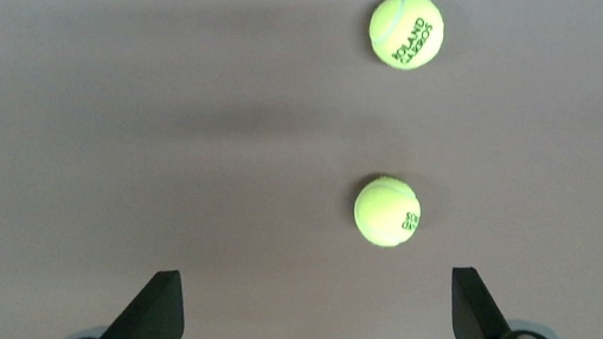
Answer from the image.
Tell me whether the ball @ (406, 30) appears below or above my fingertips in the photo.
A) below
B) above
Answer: B) above
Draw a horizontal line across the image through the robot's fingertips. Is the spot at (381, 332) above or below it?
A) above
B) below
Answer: B) below
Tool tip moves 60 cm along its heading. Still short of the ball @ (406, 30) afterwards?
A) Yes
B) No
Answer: B) No
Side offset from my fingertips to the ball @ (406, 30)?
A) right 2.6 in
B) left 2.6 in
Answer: A) right 2.6 in
